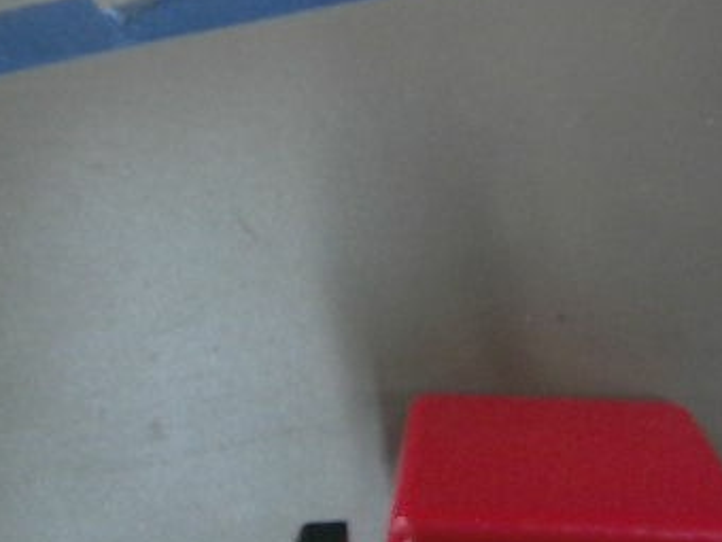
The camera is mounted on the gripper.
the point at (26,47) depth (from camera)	17 centimeters
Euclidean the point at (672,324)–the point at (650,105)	4 centimeters
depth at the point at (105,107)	17 centimeters
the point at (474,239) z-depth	17 centimeters
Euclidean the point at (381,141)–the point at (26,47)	6 centimeters
